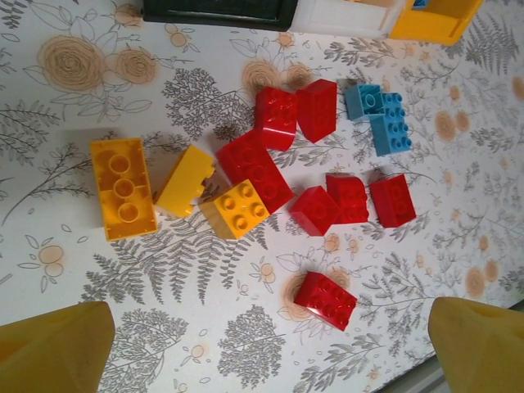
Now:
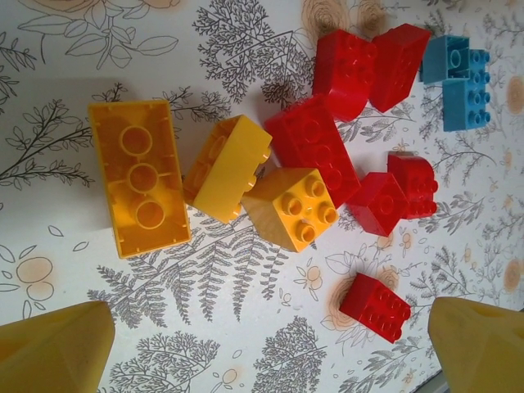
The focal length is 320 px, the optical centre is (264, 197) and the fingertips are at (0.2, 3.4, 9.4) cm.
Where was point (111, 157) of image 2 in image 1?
[103, 174]
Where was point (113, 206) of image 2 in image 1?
[103, 206]
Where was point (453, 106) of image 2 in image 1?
[379, 136]
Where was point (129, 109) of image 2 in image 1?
[115, 144]
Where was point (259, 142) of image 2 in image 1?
[204, 162]
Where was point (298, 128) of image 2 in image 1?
[238, 154]
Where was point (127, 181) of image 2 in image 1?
[113, 190]
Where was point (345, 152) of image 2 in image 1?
[278, 170]
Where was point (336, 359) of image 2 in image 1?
[296, 347]
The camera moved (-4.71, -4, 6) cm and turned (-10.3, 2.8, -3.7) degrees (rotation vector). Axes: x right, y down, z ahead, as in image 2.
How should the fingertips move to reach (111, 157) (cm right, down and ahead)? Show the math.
Match in image 1: (103, 174)
Lens distortion: small
Corrected for the turn = (103, 174) rotated by (10.3, -2.8, 3.7) degrees = (81, 102)
Parallax in y = 102 - 157 = -55 px
Pixels from centre = 102 - 197 = -95 px
Depth = (focal length × move down - pixels from centre × move ahead) / parallax = (320 × (-4) - (-95) × 6) / (-55) = (-1280 - (-570)) / (-55) = -710 / (-55) = 12.9 cm
Right of the camera = (x - centre x) × depth / focal length = (111 - 264) × 12.9 / 320 = -6.2 cm
Down from the camera = (y - centre y) × depth / focal length = (157 - 197) × 12.9 / 320 = -1.6 cm
Offset = (right, down, depth) - fingertips = (-6.2, -1.6, 12.9) - (0.2, 3.4, 9.4) = (-6.4, -5.0, 3.5) cm
Between the fingers? no
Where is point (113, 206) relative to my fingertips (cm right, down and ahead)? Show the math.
Match in image 1: (103, 206)
Lens distortion: small
Corrected for the turn = (103, 206) rotated by (10.3, -2.8, 3.7) degrees = (82, 136)
Parallax in y = 136 - 206 = -70 px
Pixels from centre = 136 - 197 = -61 px
Depth = (focal length × move down - pixels from centre × move ahead) / parallax = (320 × (-4) - (-61) × 6) / (-70) = (-1280 - (-366)) / (-70) = -914 / (-70) = 13.1 cm
Right of the camera = (x - centre x) × depth / focal length = (113 - 264) × 13.1 / 320 = -6.2 cm
Down from the camera = (y - centre y) × depth / focal length = (206 - 197) × 13.1 / 320 = 0.4 cm
Offset = (right, down, depth) - fingertips = (-6.2, 0.4, 13.1) - (0.2, 3.4, 9.4) = (-6.4, -3.0, 3.7) cm
Between the fingers? no
